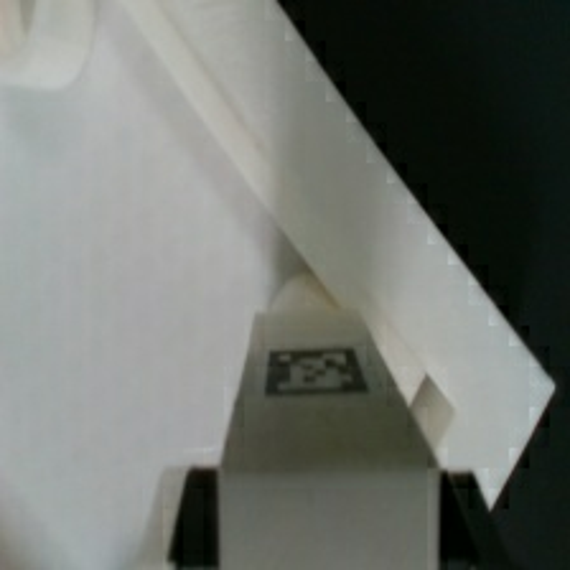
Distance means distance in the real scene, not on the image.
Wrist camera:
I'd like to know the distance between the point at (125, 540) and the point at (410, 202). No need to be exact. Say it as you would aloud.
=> thirteen centimetres
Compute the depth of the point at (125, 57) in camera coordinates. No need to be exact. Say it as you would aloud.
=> fourteen centimetres
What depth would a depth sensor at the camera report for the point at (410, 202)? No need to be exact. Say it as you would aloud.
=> eleven centimetres
